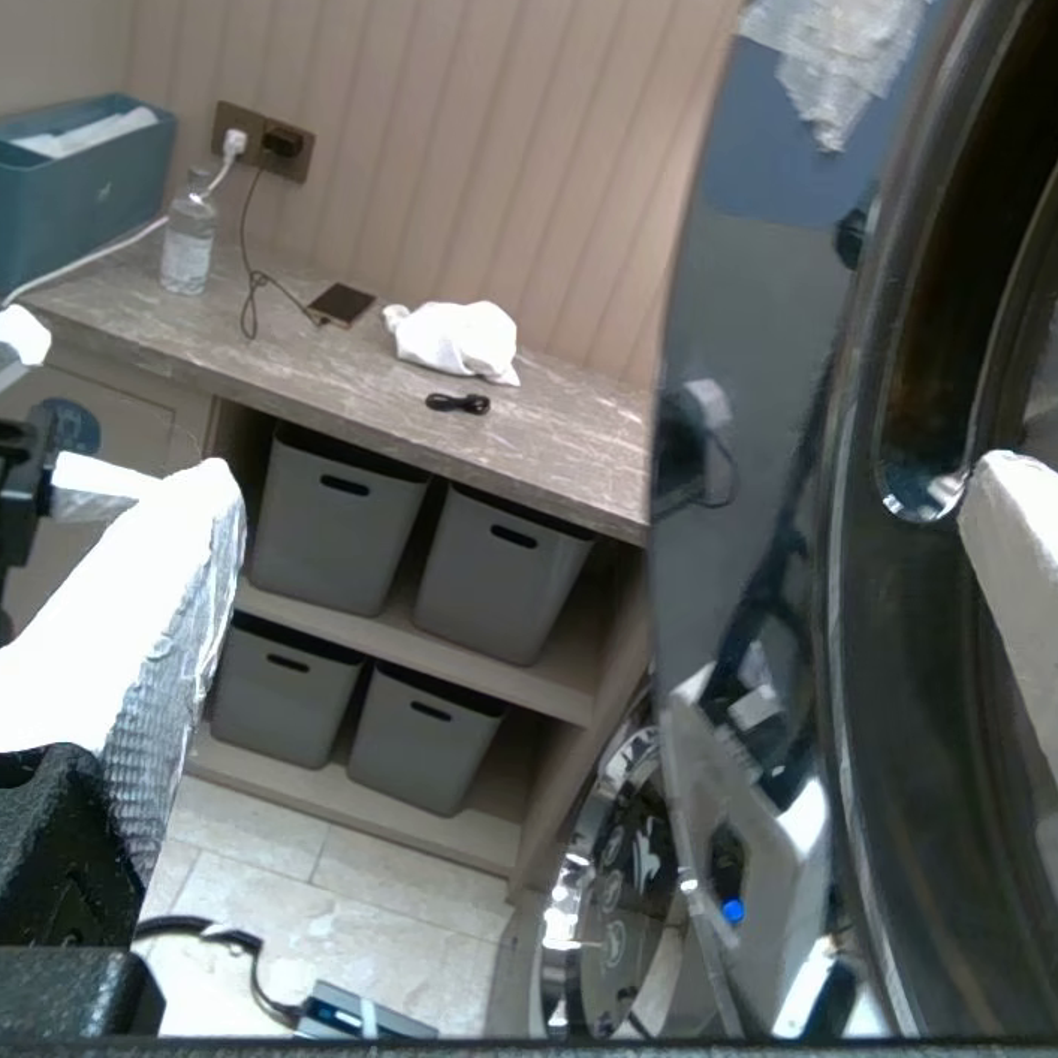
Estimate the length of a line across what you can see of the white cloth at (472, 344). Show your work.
Real span ≈ 21.3 cm
Opposite edges: (392, 344), (517, 344)
Span in pixels = 517 − 392 = 125 px
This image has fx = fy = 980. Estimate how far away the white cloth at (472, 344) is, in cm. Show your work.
Distance from the camera = focal length × real span / span in pixels = 980 × 21.3 / 125 = 167.0 cm
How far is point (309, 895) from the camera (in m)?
1.704
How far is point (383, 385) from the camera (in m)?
1.477
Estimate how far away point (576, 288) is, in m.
1.748
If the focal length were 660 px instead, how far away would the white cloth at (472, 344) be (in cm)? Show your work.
Distance from the camera = focal length × real span / span in pixels = 660 × 21.3 / 125 = 112.5 cm
